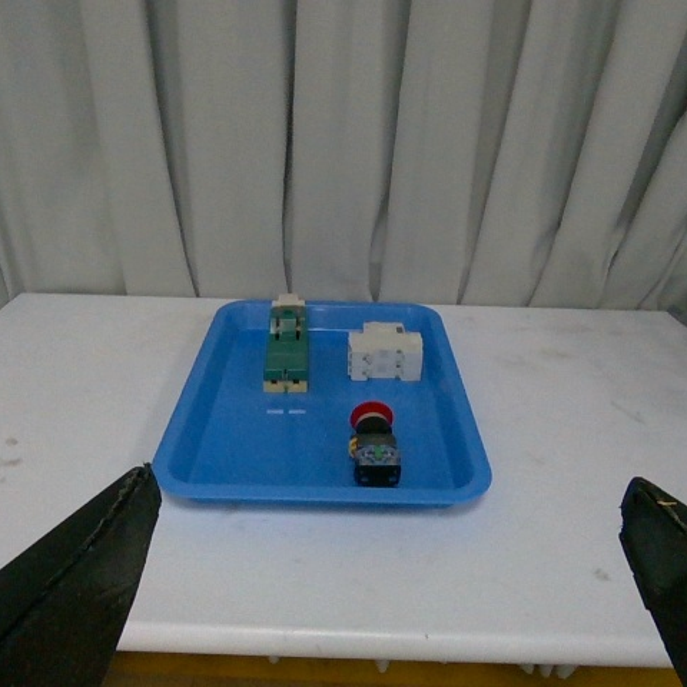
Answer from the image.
[request] What is the distance that the fingertips are from the blue tray at (216, 451)? Use inches. Roughly is fine. Answer in a sentence.
[reply] The distance separating the blue tray at (216, 451) from the fingertips is 17 inches.
[request] How far must the jaws travel forward to reach the level of the button at (372, 445)? Use inches. Roughly is fine. Answer in a sentence.
[reply] Measured along the approach axis, the fingertips are short of the button at (372, 445) by 11 inches.
